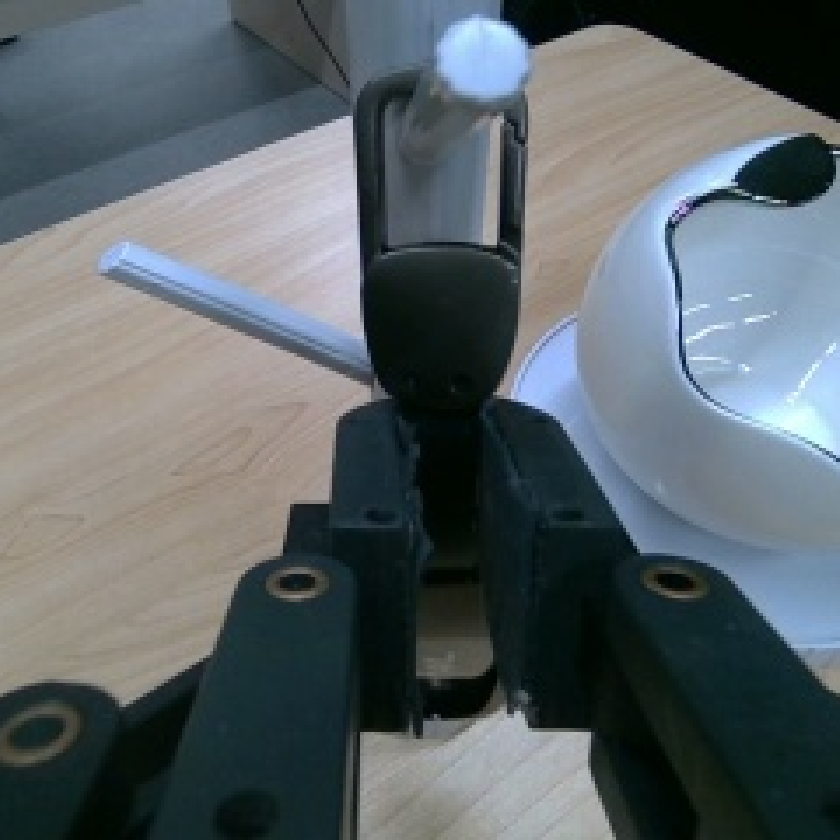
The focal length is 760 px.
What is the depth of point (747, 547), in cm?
25.9
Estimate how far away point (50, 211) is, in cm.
142.6
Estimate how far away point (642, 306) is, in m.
0.216
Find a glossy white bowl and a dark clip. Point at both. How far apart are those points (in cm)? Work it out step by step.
Glossy white bowl: pixel (831, 351), depth ≈ 28.2 cm
Dark clip: pixel (439, 264), depth ≈ 9.2 cm
Difference across the image ≈ 16.5 cm
Depth difference = 28.2 - 9.2 = 19.0 cm
Straight-line distance = √(difference across the image² + depth difference²) = √(16.5² + 19.0²) = 25.2 cm
